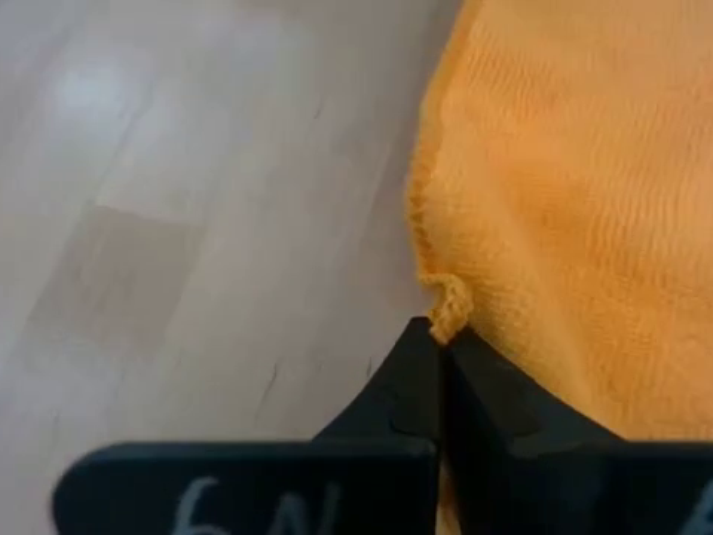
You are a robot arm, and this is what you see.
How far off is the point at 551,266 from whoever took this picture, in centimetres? Approximately 11.0 cm.
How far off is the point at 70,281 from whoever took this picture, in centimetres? Approximately 14.9 cm.
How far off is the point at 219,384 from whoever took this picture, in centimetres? Approximately 12.5 cm.
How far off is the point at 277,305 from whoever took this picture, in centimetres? Approximately 12.9 cm.
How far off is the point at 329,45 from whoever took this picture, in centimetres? Approximately 15.6 cm.
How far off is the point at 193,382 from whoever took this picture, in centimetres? Approximately 12.7 cm.
